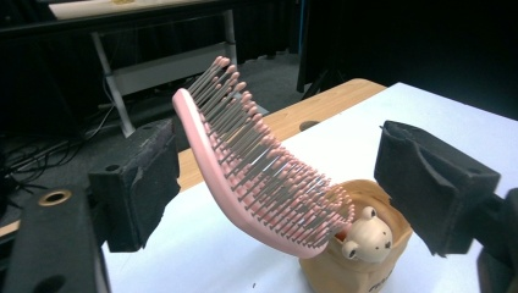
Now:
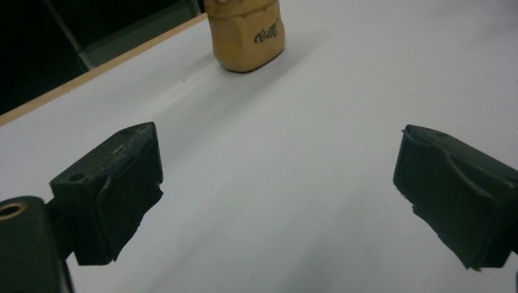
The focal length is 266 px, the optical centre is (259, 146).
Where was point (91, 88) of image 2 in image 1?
hidden
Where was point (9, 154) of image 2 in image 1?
out of view
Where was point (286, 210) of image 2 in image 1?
out of view
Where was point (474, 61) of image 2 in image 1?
out of view
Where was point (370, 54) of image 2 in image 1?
out of view
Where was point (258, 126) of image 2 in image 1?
out of view
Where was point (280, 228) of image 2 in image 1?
out of view
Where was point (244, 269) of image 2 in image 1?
out of view
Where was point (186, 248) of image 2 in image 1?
out of view
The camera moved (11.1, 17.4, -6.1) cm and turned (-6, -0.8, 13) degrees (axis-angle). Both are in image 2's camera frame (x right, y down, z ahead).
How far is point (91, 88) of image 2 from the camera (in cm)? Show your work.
In image 1: hidden, so can't triangulate
Depth ≈ 34.9 cm
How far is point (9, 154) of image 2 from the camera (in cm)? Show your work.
In image 1: out of view, so can't triangulate
Depth ≈ 26.9 cm
